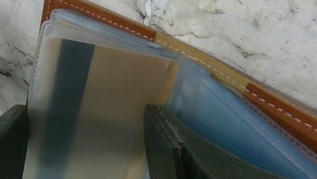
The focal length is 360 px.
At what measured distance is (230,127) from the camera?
0.427ft

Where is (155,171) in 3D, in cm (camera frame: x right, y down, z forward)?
(-0.2, 2.9, 13.0)

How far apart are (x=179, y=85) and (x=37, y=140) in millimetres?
64

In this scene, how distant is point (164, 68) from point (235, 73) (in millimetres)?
26

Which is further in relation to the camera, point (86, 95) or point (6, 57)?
point (6, 57)

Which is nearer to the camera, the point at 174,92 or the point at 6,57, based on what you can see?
the point at 174,92

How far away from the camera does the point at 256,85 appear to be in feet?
0.438

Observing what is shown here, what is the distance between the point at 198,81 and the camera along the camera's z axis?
0.453 ft

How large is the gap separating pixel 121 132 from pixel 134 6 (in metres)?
0.053

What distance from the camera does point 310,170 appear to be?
0.114m

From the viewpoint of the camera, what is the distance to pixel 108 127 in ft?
0.491

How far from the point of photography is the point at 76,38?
0.442ft

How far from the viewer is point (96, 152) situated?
0.505 ft

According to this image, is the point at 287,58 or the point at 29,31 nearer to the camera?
the point at 287,58

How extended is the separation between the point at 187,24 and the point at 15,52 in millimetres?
105

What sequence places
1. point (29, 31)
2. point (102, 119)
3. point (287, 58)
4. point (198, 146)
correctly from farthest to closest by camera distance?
point (29, 31) > point (102, 119) > point (287, 58) > point (198, 146)

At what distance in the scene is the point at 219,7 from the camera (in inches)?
5.25

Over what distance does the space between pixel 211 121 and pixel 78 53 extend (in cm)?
5.6

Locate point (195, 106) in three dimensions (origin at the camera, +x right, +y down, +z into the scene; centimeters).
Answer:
(1.3, 0.6, 14.0)

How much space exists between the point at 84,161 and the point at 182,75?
0.189 ft

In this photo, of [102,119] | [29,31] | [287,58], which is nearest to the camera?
[287,58]

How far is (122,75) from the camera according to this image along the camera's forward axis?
14.1 centimetres

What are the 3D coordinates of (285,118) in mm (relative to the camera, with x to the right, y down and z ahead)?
(42, 10, 129)
